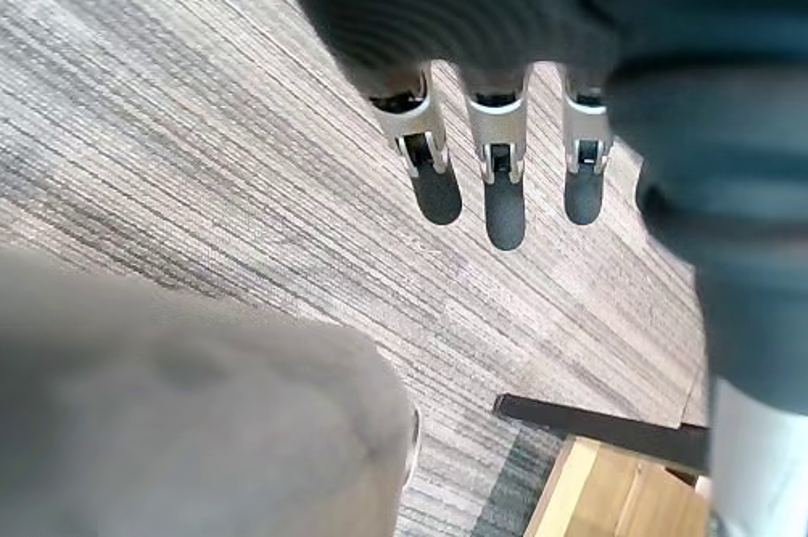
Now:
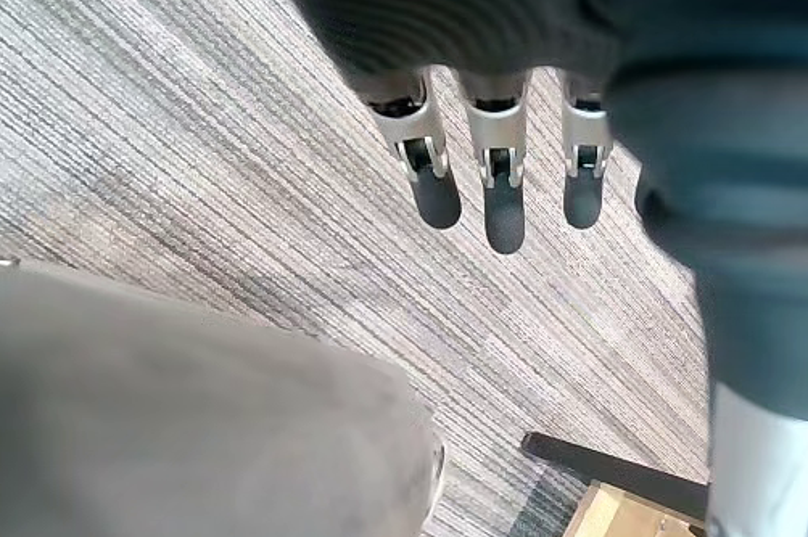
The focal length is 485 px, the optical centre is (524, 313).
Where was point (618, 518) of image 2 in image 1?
[596, 468]
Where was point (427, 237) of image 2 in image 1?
[368, 201]
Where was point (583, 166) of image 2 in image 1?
on the gripper
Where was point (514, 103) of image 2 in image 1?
on the gripper
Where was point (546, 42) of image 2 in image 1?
on the gripper
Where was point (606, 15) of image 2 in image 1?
on the gripper
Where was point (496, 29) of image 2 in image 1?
on the gripper
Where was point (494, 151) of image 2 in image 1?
on the gripper
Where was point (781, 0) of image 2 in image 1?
on the gripper
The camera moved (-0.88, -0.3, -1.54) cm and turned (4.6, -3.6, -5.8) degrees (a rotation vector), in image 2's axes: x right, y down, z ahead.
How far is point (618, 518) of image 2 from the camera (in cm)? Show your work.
Same point in image 1: (596, 468)
Lens distortion: small
With the camera's turn undone = (596, 468) rotated by (-4.6, 3.6, 5.8) degrees = (611, 522)
Disparity in x = 611 − 618 = -7 px, too small to triangulate
Estimated depth ≈ 40.0 cm
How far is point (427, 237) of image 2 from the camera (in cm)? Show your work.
Same point in image 1: (368, 201)
Lens distortion: small
With the camera's turn undone = (368, 201) rotated by (-4.6, 3.6, 5.8) degrees = (413, 230)
Disparity in x = 413 − 427 = -14 px
Pixels from centre = 413 − 524 = -111 px
Depth = (focal length × move right − pixels from centre × move ahead) / disparity = (485 × (-0.88) − (-111) × (-1.54)) / (-14) = (-426.8 − 170.94) / (-14) = -597.74 / (-14) = 42.7 cm
